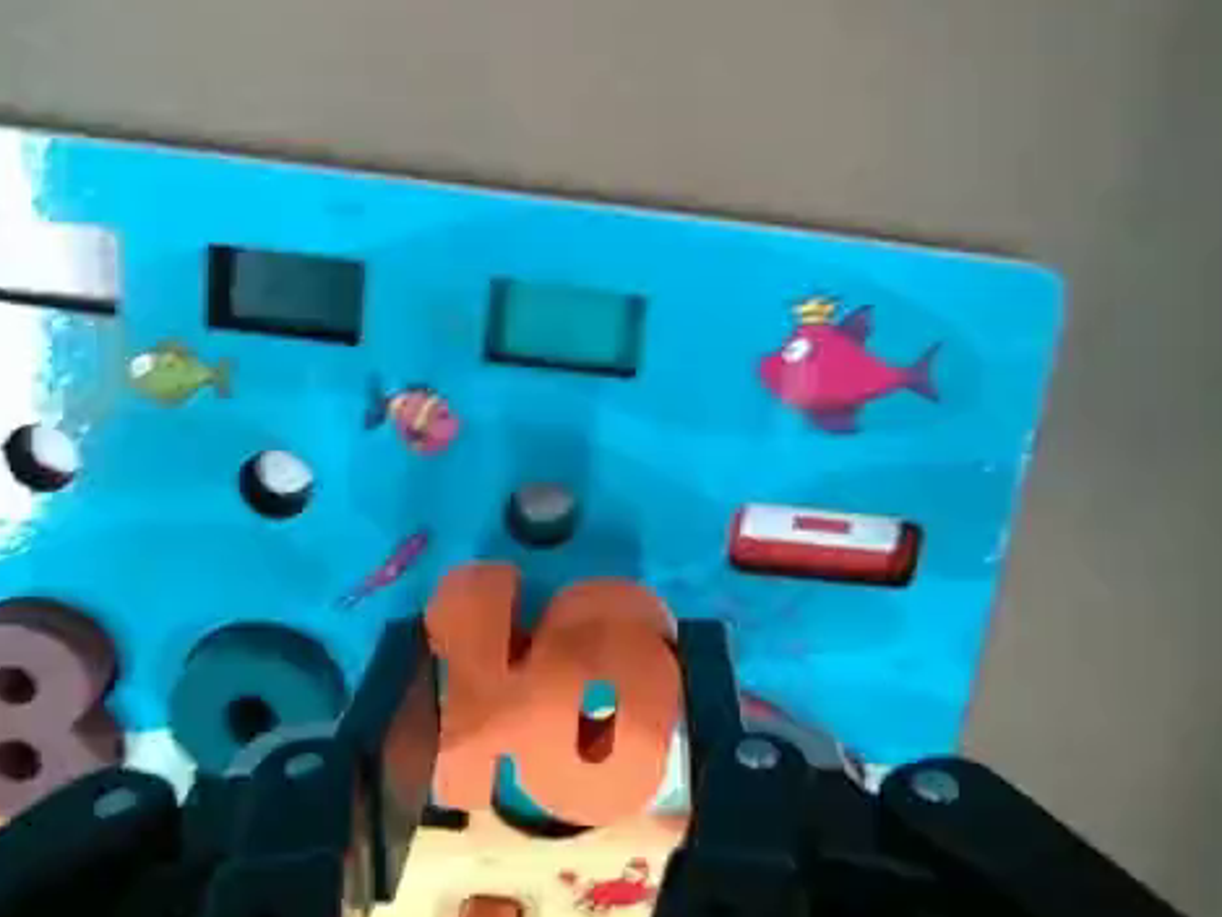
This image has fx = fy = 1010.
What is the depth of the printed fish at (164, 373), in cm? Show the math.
Actual size ≈ 1.7 cm
Edges: (128, 373), (230, 373)
Size in the image = 230 − 128 = 102 px
Distance = focal length × actual size / size in the image = 1010 × 1.7 / 102 = 16.8 cm
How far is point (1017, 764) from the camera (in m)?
0.195
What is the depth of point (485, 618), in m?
0.153
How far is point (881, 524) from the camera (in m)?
0.179
